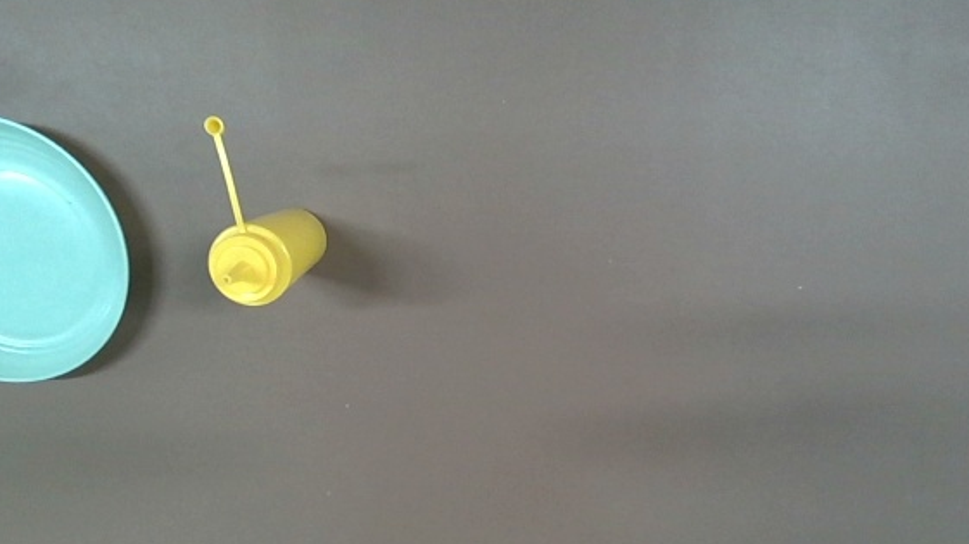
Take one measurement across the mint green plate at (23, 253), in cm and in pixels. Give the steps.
Real size ~ 19.1 cm
Edge pixels: (23, 126), (23, 380)
Size in pixels = 380 - 126 = 254 px
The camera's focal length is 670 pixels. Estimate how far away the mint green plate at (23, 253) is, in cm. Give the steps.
Depth = focal length * real size / size in pixels = 670 * 19.1 / 254 = 50.4 cm
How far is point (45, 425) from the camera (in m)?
0.559
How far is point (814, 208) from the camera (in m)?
0.514
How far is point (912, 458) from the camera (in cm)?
57.4
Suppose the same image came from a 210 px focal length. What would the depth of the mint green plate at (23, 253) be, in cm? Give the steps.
Depth = focal length * real size / size in pixels = 210 * 19.1 / 254 = 15.8 cm
